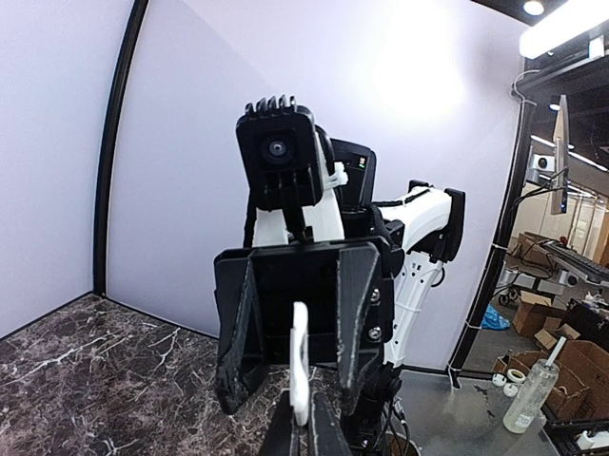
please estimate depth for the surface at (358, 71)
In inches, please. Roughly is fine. The z-distance from the camera to the surface at (358, 71) is 26 inches.
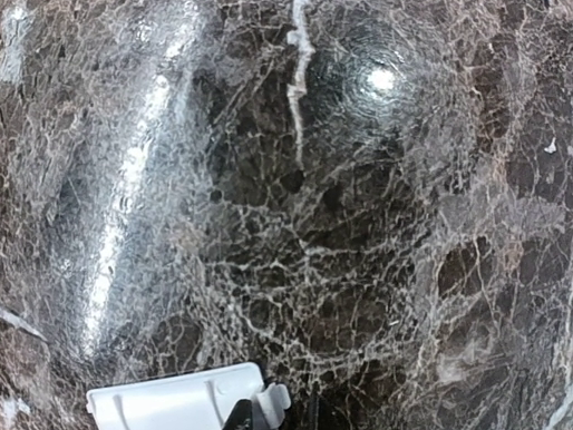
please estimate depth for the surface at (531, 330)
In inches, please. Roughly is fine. The z-distance from the camera to the surface at (531, 330) is 4 inches.
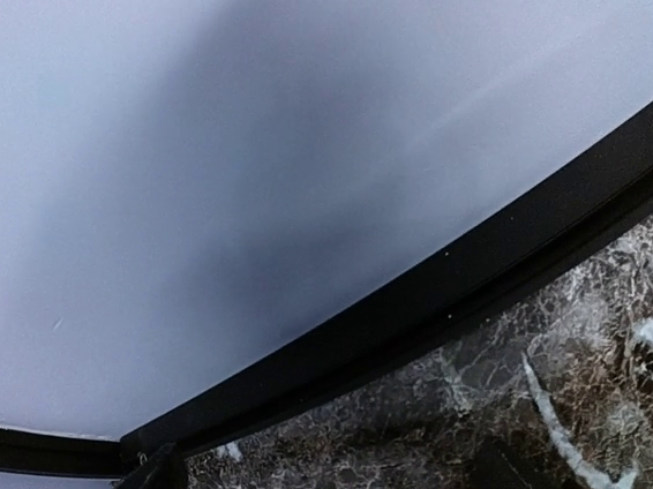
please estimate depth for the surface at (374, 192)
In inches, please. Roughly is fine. The z-distance from the camera to the surface at (374, 192) is 4 inches.
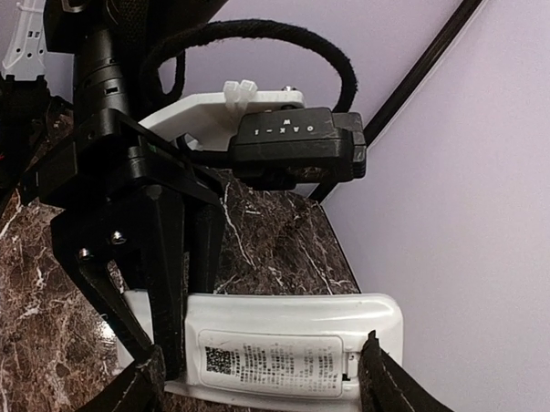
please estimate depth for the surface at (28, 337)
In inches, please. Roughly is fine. The z-distance from the camera to the surface at (28, 337) is 10 inches.
